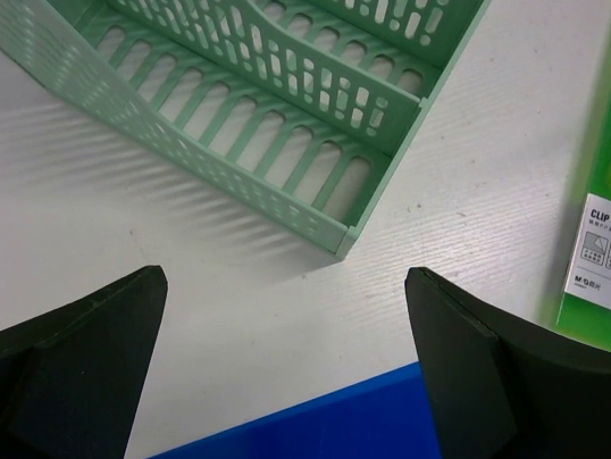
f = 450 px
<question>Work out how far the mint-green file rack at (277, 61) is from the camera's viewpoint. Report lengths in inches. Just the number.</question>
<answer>11.3</answer>
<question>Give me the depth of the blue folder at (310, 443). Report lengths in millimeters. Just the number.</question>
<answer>274</answer>
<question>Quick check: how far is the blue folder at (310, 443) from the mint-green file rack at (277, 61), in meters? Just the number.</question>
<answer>0.242</answer>
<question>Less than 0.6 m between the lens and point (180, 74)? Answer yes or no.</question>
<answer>yes</answer>
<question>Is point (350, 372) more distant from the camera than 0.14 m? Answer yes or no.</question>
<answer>yes</answer>
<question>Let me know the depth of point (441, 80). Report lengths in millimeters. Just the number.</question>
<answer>228</answer>
